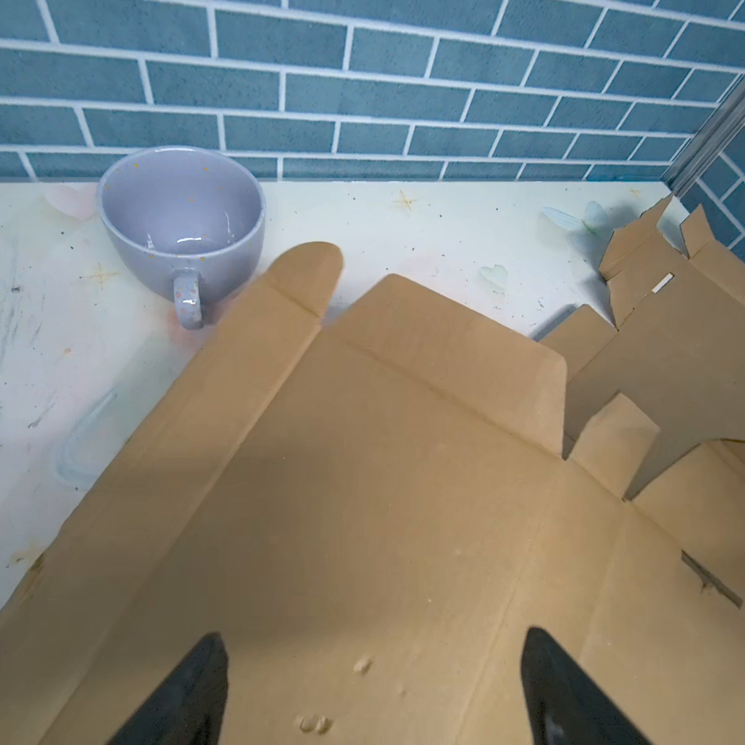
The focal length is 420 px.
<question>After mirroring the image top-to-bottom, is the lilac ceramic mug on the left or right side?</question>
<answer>left</answer>
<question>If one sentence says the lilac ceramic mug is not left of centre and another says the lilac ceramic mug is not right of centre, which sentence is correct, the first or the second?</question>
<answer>the second</answer>
